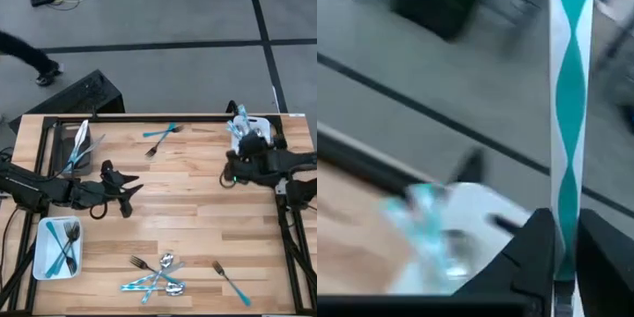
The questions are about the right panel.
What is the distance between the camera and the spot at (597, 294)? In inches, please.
Somewhere near 3.1in.

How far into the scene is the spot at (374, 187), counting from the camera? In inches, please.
Around 14.4in.

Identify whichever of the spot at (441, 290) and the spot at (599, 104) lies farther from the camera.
That's the spot at (599, 104).

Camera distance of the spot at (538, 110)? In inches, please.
That's 106.3in.

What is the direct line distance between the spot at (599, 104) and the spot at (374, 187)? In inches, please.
~135.6in

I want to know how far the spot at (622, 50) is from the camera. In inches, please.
Estimated at 137.5in.

